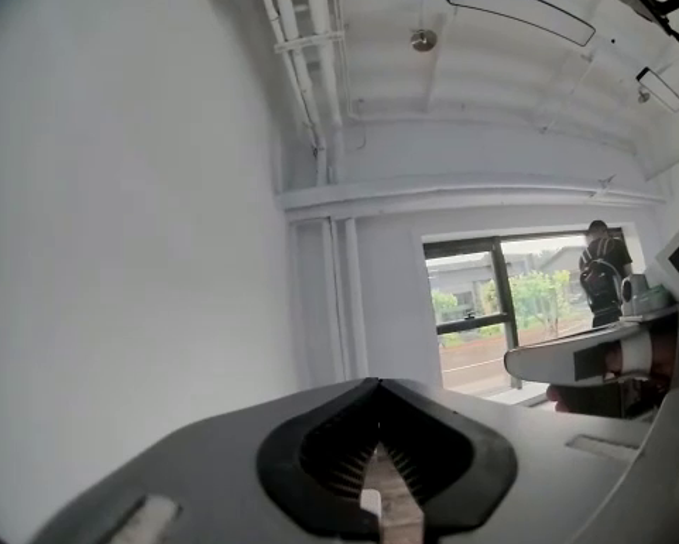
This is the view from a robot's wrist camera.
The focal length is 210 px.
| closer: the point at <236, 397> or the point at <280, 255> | point at <236, 397> |
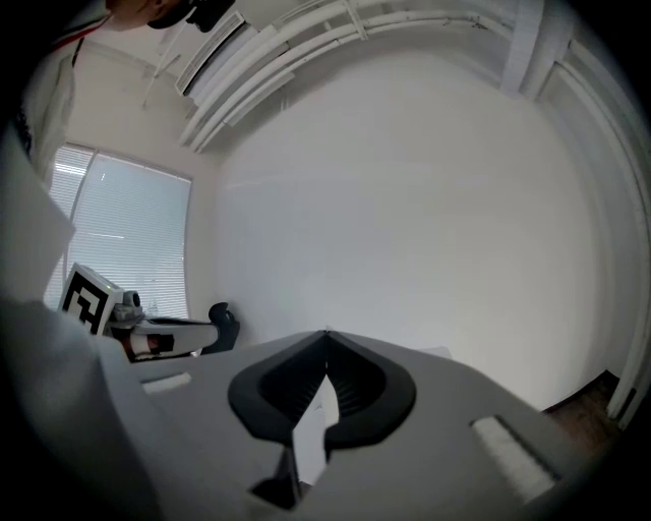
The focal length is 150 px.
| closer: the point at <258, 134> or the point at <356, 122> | point at <356, 122> |
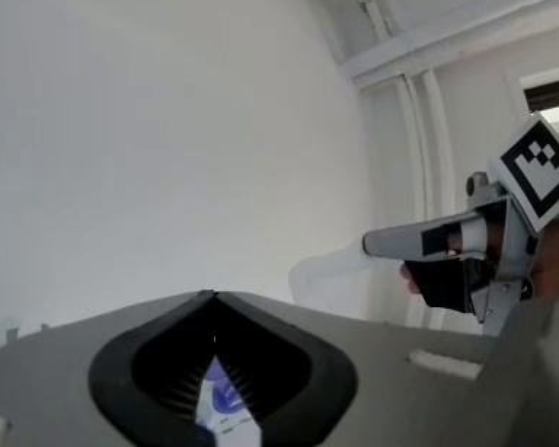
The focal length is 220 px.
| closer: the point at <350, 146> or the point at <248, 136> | point at <248, 136> |
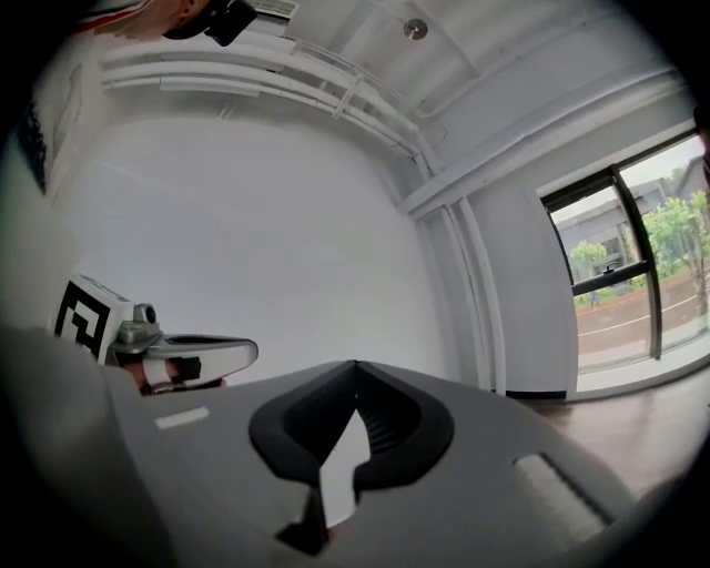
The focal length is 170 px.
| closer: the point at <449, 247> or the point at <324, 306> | point at <324, 306> |
